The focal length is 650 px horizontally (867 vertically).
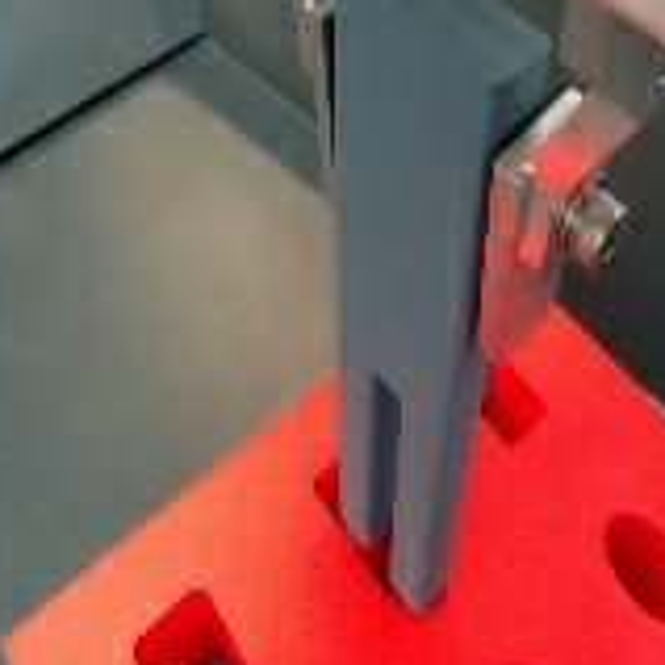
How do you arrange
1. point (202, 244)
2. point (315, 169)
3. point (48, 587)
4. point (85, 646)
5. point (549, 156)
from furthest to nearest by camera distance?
point (315, 169) → point (202, 244) → point (48, 587) → point (85, 646) → point (549, 156)

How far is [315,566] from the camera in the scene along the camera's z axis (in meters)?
0.224

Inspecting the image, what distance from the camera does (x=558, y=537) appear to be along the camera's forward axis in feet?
0.747

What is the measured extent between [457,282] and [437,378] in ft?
0.080

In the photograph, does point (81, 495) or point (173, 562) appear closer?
point (173, 562)

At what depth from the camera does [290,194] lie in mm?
393

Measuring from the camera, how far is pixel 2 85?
40.5 centimetres

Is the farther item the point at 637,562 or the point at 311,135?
the point at 311,135

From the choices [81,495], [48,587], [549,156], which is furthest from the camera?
[81,495]

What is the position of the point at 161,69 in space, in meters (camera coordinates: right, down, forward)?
(-0.113, -0.131, 0.453)

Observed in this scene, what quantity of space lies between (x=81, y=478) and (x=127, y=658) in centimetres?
10.5

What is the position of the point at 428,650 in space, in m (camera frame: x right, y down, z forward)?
(0.031, 0.078, 0.208)

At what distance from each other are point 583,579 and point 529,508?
0.027 metres

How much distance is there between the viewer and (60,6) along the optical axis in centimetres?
42.5

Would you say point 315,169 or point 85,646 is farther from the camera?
point 315,169

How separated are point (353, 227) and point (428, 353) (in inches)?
1.09

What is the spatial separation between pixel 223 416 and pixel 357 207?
7.31 inches

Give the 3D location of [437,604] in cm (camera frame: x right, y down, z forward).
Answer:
(3.5, 6.9, 21.6)

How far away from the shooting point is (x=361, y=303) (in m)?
0.161

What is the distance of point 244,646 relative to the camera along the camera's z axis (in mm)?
210

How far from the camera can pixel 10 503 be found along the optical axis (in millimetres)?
293

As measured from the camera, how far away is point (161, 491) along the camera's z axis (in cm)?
29.6

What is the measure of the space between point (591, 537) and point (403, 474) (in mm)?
94
